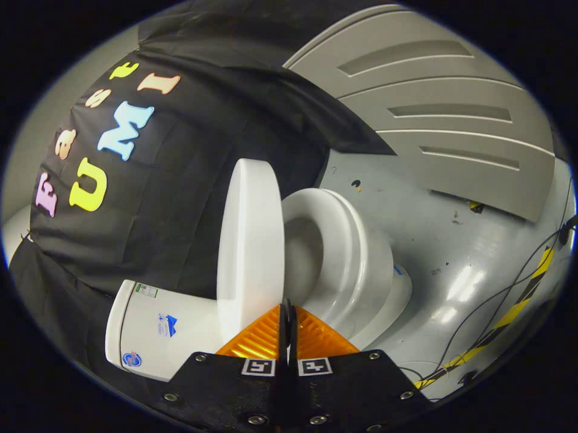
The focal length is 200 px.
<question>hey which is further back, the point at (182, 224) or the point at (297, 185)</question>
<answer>the point at (297, 185)</answer>
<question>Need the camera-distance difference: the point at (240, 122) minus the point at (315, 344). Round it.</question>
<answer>91 centimetres</answer>
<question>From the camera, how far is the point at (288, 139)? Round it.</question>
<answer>110 centimetres</answer>
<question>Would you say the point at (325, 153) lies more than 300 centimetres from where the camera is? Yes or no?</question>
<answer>no</answer>
